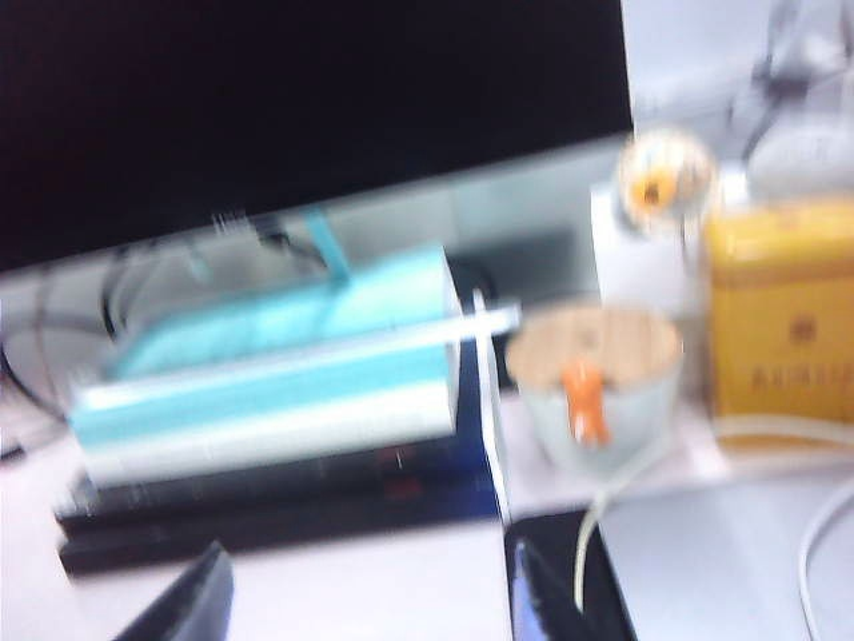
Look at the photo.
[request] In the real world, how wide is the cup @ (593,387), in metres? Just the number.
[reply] 0.093
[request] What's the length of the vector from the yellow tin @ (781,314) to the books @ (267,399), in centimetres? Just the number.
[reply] 30.8
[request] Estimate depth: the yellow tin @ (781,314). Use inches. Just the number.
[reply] 13.1
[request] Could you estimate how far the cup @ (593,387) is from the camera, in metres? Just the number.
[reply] 0.328
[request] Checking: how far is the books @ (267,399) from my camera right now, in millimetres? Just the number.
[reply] 394
